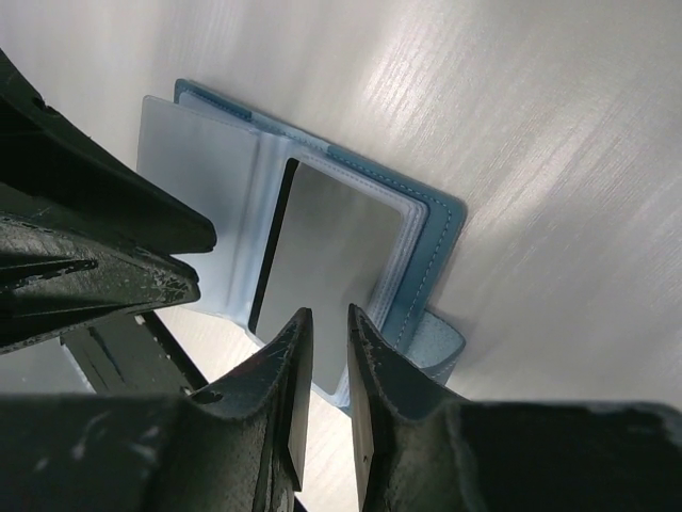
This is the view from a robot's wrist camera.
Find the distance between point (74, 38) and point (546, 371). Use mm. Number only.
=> 321
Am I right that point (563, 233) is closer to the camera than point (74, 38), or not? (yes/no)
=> yes
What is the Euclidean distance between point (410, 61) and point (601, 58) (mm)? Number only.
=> 54
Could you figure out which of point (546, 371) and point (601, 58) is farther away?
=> point (546, 371)
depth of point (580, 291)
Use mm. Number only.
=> 118
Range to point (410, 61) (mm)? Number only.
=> 135
